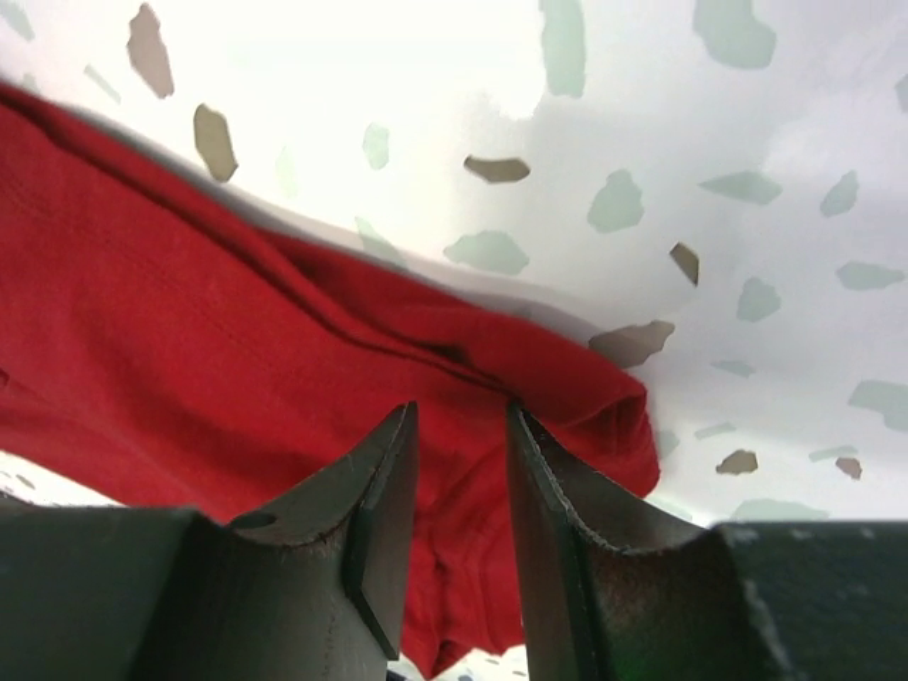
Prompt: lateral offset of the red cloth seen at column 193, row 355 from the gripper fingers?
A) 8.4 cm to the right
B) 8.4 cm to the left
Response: B) 8.4 cm to the left

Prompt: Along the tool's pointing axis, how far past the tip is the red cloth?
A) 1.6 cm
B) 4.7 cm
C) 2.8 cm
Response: C) 2.8 cm

